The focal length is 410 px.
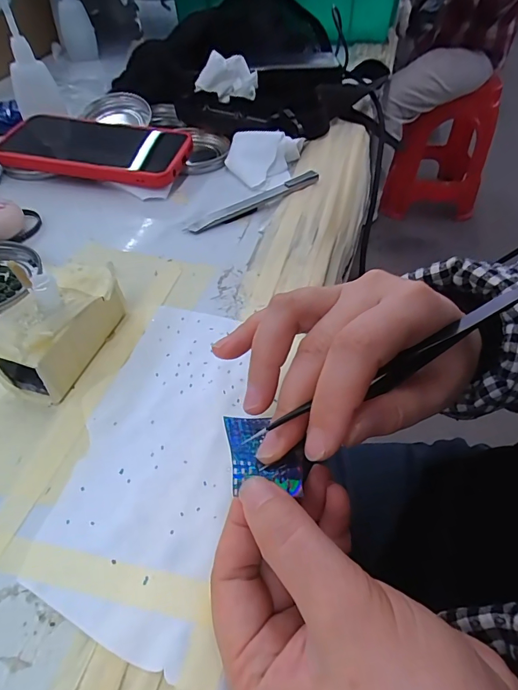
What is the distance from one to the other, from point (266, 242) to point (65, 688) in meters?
0.289

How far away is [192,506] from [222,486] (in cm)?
1.6

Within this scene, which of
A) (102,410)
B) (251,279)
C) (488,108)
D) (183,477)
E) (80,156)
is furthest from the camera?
(488,108)

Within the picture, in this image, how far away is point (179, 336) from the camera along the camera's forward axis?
0.259 metres

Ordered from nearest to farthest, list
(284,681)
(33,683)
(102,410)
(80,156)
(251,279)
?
(284,681)
(33,683)
(102,410)
(251,279)
(80,156)

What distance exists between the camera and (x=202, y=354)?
0.811ft

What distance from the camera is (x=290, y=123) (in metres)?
0.427

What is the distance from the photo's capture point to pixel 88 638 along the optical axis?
145mm

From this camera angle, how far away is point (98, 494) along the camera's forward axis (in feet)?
0.613

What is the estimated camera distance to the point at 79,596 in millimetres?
155

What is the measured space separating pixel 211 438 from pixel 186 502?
0.036m

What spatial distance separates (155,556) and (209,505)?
31 mm

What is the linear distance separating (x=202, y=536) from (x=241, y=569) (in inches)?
1.27

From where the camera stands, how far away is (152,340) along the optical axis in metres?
0.256

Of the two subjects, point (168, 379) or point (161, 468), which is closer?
point (161, 468)

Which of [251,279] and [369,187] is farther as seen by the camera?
[369,187]

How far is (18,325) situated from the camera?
0.218 meters

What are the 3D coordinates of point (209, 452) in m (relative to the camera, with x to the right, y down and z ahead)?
(-0.026, 0.055, 0.202)

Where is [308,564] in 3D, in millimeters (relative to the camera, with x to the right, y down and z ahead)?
(15, 67, 117)

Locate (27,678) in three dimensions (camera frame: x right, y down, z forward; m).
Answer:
(-0.086, 0.123, 0.138)

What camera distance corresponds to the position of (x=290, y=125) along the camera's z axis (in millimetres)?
427

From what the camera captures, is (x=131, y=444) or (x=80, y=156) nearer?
(x=131, y=444)

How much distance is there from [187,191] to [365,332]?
294 mm
